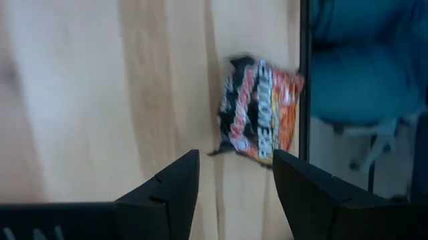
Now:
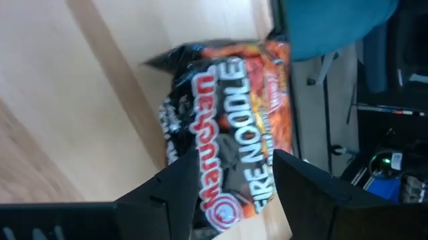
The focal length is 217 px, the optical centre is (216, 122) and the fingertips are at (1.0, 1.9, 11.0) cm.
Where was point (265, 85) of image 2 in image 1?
[281, 88]
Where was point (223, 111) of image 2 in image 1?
[255, 90]
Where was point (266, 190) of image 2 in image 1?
[267, 147]
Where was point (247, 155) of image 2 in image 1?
[261, 119]
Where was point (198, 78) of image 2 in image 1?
[248, 69]
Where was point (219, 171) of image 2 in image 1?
[244, 121]
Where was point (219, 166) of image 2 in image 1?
[245, 118]
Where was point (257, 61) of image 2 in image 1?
[280, 74]
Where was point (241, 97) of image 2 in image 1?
[267, 86]
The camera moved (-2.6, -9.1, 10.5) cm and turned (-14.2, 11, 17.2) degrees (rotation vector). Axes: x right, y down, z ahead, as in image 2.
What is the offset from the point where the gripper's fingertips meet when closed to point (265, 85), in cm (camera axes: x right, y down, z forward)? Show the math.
Same point in image 1: (281, 88)
Lens distortion: small
With the camera's turn undone = (281, 88) rotated by (14.2, -11, -17.2) degrees = (220, 19)
Shift in y = 19 - 85 = -66 px
Pixels from centre = 19 - 122 = -103 px
Depth = (focal length * move down - pixels from centre * move ahead) / shift = (217 * (-9.1) - (-103) * 10.5) / (-66) = (-1974.7 - (-1081.5)) / (-66) = -893.2 / (-66) = 13.5 cm
Right of the camera = (x - centre x) * depth / focal length = (265 - 216) * 13.5 / 217 = 3.0 cm
Down from the camera = (y - centre y) * depth / focal length = (85 - 122) * 13.5 / 217 = -2.3 cm
From the fingertips = (right, down, depth) - fingertips = (3.0, -2.3, 13.5) - (1.0, 1.9, 11.0) = (2.0, -4.2, 2.5) cm
Between the fingers? no
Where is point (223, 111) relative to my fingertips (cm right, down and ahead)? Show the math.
Same point in image 1: (255, 90)
Lens distortion: small
With the camera's turn undone = (255, 90) rotated by (14.2, -11, -17.2) degrees = (194, 28)
Shift in y = 28 - 111 = -83 px
Pixels from centre = 28 - 122 = -94 px
Depth = (focal length * move down - pixels from centre * move ahead) / shift = (217 * (-9.1) - (-94) * 10.5) / (-83) = (-1974.7 - (-987)) / (-83) = -987.7 / (-83) = 11.9 cm
Right of the camera = (x - centre x) * depth / focal length = (223 - 216) * 11.9 / 217 = 0.4 cm
Down from the camera = (y - centre y) * depth / focal length = (111 - 122) * 11.9 / 217 = -0.6 cm
From the fingertips = (right, down, depth) - fingertips = (0.4, -0.6, 11.9) - (1.0, 1.9, 11.0) = (-0.6, -2.5, 0.9) cm
Between the fingers? no
